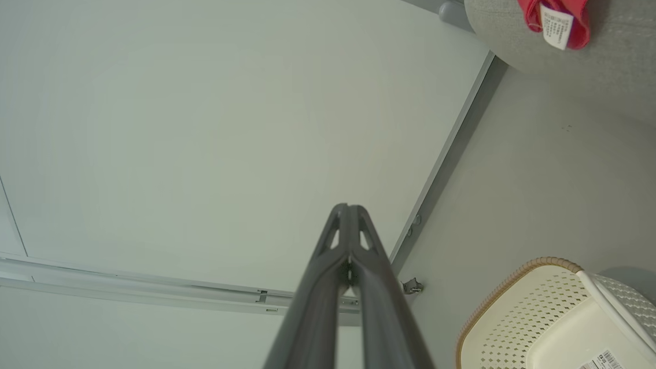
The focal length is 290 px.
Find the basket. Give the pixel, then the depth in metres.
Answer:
[553, 323], 0.439 metres

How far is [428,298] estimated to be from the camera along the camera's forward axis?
0.85m

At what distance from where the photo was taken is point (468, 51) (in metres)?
0.66

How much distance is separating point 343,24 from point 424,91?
0.25m

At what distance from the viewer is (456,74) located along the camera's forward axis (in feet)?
2.23

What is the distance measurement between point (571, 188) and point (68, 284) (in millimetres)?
1276

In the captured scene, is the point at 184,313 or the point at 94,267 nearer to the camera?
the point at 184,313

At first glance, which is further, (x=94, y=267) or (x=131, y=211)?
(x=94, y=267)

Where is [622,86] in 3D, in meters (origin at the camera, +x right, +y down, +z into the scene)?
(0.213, -0.071, 0.188)

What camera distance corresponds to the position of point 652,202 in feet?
1.18

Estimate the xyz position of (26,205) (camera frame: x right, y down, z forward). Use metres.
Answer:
(-0.871, 0.059, 0.807)

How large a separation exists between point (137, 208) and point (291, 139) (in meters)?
0.51

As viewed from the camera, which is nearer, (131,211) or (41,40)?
(41,40)

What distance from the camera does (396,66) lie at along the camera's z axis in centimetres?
67.1

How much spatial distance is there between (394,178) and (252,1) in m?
0.56

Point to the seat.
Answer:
(623, 51)

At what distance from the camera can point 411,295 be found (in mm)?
935

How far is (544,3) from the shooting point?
0.19 m

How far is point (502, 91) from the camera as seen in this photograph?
70.4 centimetres
